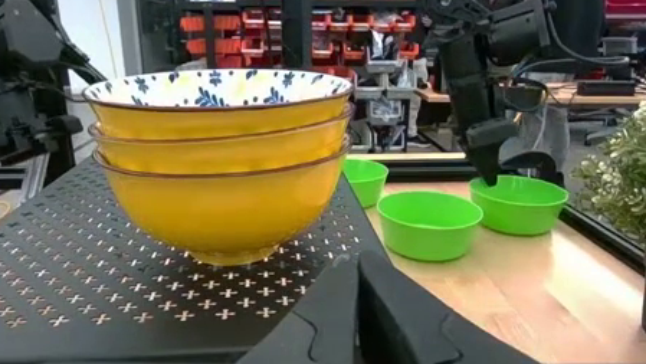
estimated depth of the surface at column 186, row 230: 19.4 centimeters
camera depth of the surface at column 264, row 327: 18.0 centimeters
range to the surface at column 433, row 112: 325.2 centimeters
depth reading for the surface at column 230, row 146: 17.1 centimeters
closer one (the surface at column 553, row 279, the surface at column 299, row 261): the surface at column 299, row 261
the surface at column 466, row 186 camera range: 83.1 centimeters
